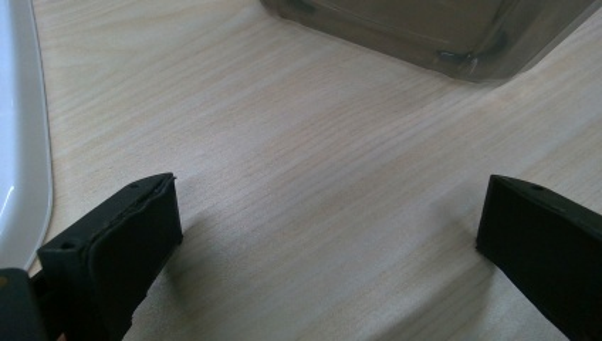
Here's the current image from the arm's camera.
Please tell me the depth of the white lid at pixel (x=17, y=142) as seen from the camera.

~11.6 cm

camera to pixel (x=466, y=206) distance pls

~10.5 cm

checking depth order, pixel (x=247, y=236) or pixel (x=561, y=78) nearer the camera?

pixel (x=247, y=236)

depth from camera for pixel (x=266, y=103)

~12.3 cm

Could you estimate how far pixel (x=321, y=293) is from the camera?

~9.3 cm

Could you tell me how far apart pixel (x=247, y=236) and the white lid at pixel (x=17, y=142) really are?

~9.6 cm

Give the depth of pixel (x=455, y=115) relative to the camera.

~12.0 cm

